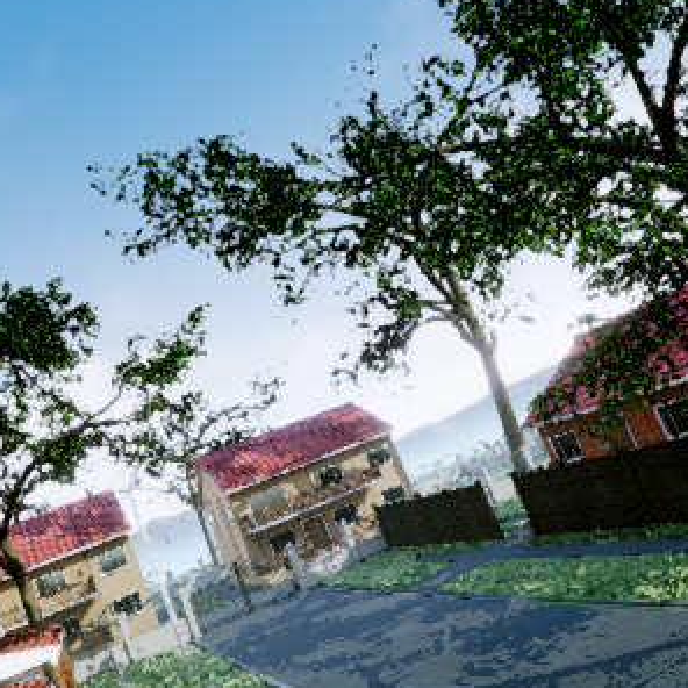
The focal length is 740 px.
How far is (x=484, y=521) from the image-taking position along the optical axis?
1285 inches

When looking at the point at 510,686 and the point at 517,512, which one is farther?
the point at 517,512

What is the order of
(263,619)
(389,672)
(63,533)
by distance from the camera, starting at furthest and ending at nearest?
1. (63,533)
2. (263,619)
3. (389,672)

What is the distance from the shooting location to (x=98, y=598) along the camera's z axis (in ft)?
148

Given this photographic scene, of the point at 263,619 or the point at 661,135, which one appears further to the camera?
the point at 263,619

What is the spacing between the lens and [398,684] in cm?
1786

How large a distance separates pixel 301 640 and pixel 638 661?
15.3 m

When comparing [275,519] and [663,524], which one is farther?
[275,519]

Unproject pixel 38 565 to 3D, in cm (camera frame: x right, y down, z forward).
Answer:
(-1923, 1399, 4378)

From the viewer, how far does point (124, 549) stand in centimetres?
4642

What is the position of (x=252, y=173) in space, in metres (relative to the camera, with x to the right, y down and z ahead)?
(-1.88, -3.27, 14.53)

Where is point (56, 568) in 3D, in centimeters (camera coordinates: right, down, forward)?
(-1838, 1438, 4467)

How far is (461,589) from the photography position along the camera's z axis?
2571cm

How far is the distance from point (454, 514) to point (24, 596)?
20.0 m

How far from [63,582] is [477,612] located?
32.1 metres

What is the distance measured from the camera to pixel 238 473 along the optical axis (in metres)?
51.5

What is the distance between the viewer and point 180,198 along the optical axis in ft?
153

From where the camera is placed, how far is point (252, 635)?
3163 cm

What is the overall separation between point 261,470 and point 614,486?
99.8 ft

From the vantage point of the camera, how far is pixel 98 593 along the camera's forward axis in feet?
139

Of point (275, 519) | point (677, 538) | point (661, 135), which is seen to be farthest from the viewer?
point (275, 519)

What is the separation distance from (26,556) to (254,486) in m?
15.6

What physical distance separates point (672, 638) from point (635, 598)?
317 cm
